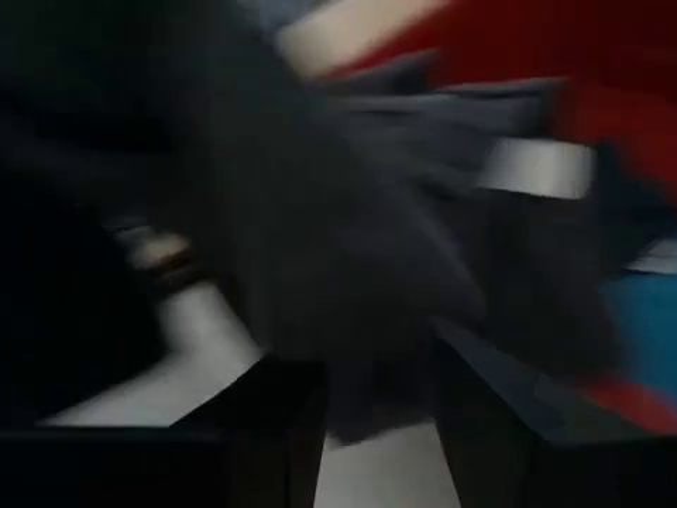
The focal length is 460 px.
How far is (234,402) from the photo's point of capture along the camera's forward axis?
0.065m

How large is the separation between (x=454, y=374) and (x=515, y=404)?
0.067 feet

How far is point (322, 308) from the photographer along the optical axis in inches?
4.29

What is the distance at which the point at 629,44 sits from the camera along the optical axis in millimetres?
496

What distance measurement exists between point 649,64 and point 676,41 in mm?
34

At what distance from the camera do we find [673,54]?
0.465 meters

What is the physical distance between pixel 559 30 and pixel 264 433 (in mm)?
611

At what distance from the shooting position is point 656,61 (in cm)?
48.2

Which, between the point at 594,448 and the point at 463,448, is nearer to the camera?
the point at 594,448

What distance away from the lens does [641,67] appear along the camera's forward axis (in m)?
0.498

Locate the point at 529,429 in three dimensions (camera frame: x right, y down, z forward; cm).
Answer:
(2.5, 2.3, 6.1)

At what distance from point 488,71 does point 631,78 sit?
6.15 inches

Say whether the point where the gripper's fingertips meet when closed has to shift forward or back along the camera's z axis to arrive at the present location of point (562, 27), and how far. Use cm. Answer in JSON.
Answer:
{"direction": "forward", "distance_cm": 42.0}

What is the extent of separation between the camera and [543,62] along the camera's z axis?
1.795ft

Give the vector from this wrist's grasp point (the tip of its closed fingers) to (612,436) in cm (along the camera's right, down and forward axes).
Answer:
(2.5, 0.3, -5.3)

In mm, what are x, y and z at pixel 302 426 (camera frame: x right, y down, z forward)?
(-6, 28, 75)

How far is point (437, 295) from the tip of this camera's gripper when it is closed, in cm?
1.8

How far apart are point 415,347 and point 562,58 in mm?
564

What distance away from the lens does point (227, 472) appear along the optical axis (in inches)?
1.50

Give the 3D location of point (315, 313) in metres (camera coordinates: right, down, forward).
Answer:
(-0.006, 0.014, 0.109)

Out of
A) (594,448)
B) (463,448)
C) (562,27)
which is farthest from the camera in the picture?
(562,27)

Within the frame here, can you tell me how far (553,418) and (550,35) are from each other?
1.926 feet

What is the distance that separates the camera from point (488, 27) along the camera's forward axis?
501mm

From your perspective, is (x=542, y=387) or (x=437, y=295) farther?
(x=437, y=295)

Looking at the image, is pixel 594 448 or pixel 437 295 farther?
pixel 437 295

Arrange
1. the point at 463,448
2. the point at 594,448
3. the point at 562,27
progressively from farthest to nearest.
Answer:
the point at 562,27, the point at 463,448, the point at 594,448
